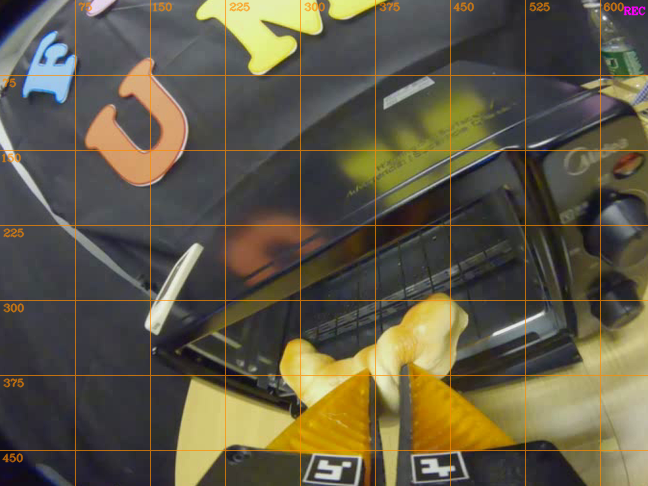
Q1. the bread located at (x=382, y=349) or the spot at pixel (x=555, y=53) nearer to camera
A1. The bread located at (x=382, y=349)

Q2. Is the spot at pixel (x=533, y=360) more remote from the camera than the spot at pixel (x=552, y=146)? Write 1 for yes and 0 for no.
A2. 1

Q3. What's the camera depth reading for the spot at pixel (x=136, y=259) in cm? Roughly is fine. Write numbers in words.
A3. Seventy-eight centimetres

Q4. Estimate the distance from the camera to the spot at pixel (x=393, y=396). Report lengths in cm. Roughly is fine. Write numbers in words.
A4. Twelve centimetres

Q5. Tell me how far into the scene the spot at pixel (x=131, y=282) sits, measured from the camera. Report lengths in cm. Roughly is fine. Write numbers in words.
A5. Seventy-eight centimetres

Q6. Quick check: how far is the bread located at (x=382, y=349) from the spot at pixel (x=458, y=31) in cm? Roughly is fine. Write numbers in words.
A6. Sixty-three centimetres

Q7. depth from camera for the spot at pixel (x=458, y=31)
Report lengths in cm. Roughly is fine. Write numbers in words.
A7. Forty-two centimetres

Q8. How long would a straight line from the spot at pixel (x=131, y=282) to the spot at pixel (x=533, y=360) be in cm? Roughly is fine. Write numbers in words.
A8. Ninety-five centimetres

